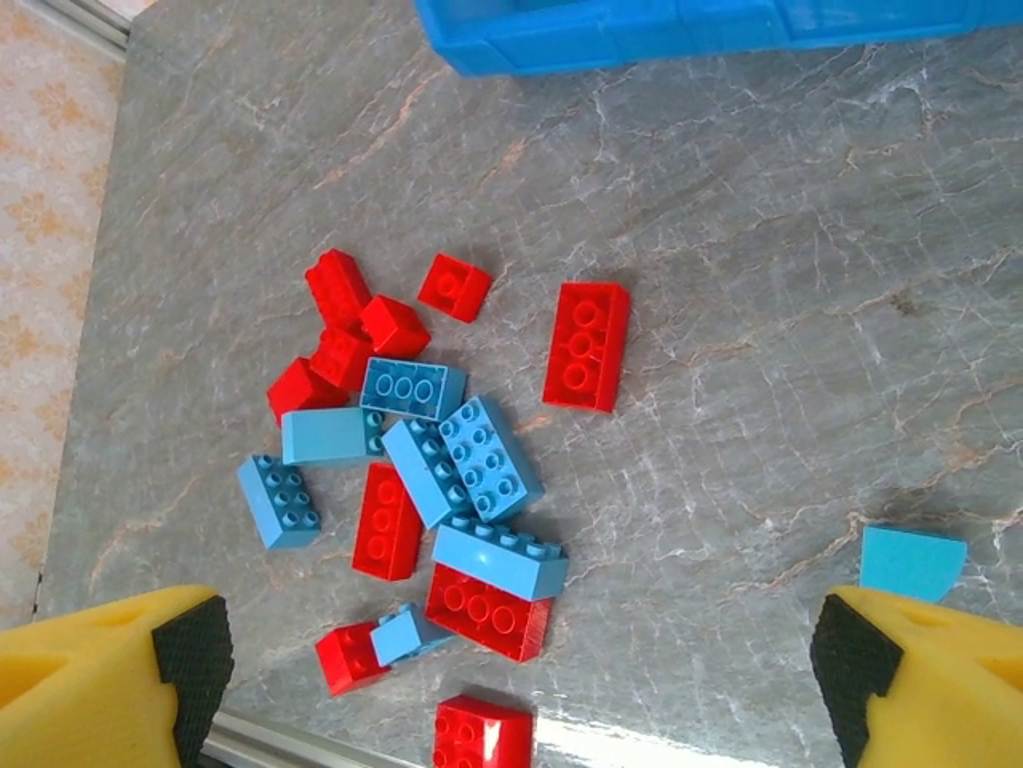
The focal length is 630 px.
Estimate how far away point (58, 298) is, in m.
0.714
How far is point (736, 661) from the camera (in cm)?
27.2
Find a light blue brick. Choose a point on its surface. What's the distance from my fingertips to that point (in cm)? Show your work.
Where the fingertips would meet: pixel (520, 614), depth ≈ 9.3 cm
Light blue brick: pixel (509, 560), depth ≈ 30.4 cm
Ahead = object depth − fingertip depth = 30.4 − 9.3 = 21.1 cm
Right of the fingertips ≈ -0.5 cm
Down from the fingertips ≈ 5.3 cm
Distance = √(ahead² + right² + down²) = √(21.1² + (-0.5)² + 5.3²) = 21.8 cm
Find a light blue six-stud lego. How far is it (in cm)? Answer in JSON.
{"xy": [421, 391], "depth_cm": 36.9}
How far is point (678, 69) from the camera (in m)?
0.338
